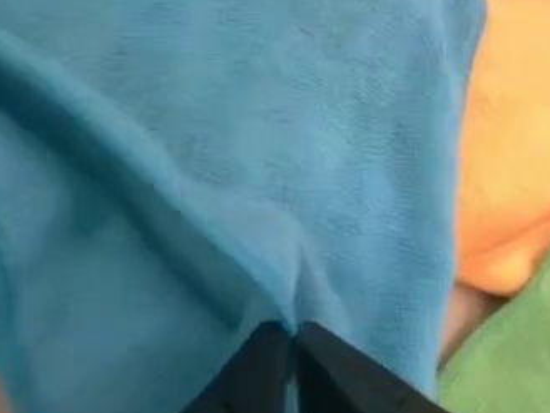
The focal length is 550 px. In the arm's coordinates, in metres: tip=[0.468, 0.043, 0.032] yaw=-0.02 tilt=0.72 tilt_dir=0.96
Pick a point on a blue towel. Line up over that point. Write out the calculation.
Blue towel: pixel (285, 298)
Where the gripper would land: (229, 344)
Error right in the image ≈ 0.001 m
Error up in the image ≈ 0.009 m
Image right, in the arm's axes = (cos(yaw), sin(yaw)) = (cos(-0.02), sin(-0.02)) = (1.000, -0.020)
Image up, in the arm's axes = (-sin(yaw), cos(yaw)) = (0.020, 1.000)
Move = error right * image right + error up * image up = 0.001 * (1.000, -0.020) + 0.009 * (0.020, 1.000) = (0.001, 0.009) m
Target = tip + move = (0.468, 0.043) + (0.001, 0.009) = (0.469, 0.052) m
Distance to move = sqrt(0.001^2 + 0.009^2) = 0.009 m
Lined up before the move (within 0.02 m)? 0.009 < 0.02, so yes
